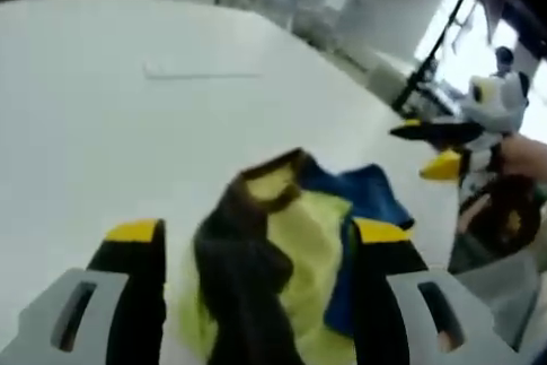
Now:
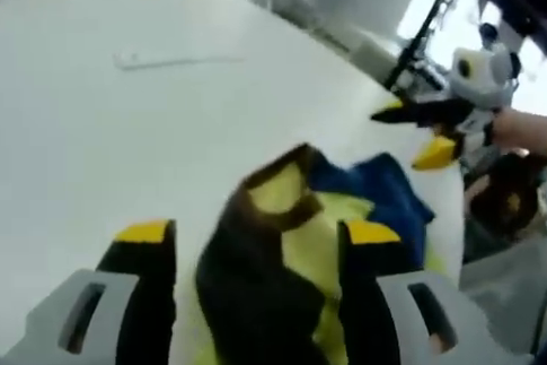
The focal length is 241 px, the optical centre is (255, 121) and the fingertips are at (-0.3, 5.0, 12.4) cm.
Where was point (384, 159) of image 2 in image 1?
[371, 169]
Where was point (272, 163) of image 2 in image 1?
[268, 162]
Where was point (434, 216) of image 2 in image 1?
[414, 222]
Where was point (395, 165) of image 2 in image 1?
[381, 175]
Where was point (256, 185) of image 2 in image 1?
[253, 178]
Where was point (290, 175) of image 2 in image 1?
[283, 174]
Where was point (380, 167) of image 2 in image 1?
[367, 176]
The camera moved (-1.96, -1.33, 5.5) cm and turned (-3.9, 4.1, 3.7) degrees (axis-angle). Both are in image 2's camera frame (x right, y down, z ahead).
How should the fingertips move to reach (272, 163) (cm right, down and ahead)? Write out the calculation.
Same point in image 1: (268, 162)
Lens distortion: small
Corrected for the turn = (268, 162) rotated by (3.9, -4.1, -3.7) degrees = (253, 145)
Parallax in x = 253 - 272 = -19 px
Pixels from centre = 253 - 255 = -2 px
Depth = (focal length · move right - pixels from centre · move ahead) / parallax = (241 · (-1.96) - (-2) · 5.5) / (-19) = (-472.36 - (-11)) / (-19) = -461.36 / (-19) = 24.3 cm
Right of the camera = (x - centre x) · depth / focal length = (272 - 255) · 24.3 / 241 = 1.7 cm
Down from the camera = (y - centre y) · depth / focal length = (163 - 121) · 24.3 / 241 = 4.2 cm
Offset = (right, down, depth) - fingertips = (1.7, 4.2, 24.3) - (-0.3, 5.0, 12.4) = (2.0, -0.8, 11.9) cm
Between the fingers? no
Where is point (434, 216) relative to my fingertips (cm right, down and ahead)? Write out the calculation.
Same point in image 1: (414, 222)
Lens distortion: too large to triangulate
Depth by eye ≈ 22.1 cm
Right of the camera ≈ 22.5 cm
Down from the camera ≈ 11.9 cm
Offset = (right, down, depth) - fingertips = (22.5, 11.9, 22.1) - (-0.3, 5.0, 12.4) = (22.8, 6.9, 9.7) cm
Between the fingers? no
